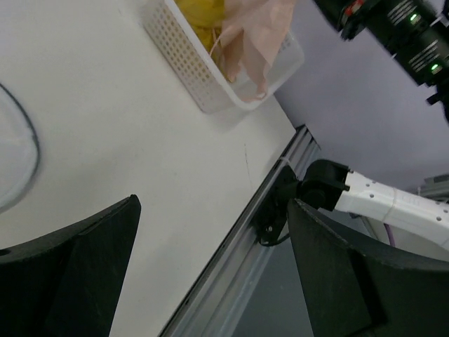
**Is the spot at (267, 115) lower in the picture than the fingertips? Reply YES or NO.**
NO.

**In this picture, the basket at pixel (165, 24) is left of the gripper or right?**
Confirmed: left.

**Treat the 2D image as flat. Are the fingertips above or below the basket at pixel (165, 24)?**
In the 2D image, the fingertips are below the basket at pixel (165, 24).

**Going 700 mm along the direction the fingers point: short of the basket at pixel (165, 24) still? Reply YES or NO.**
NO

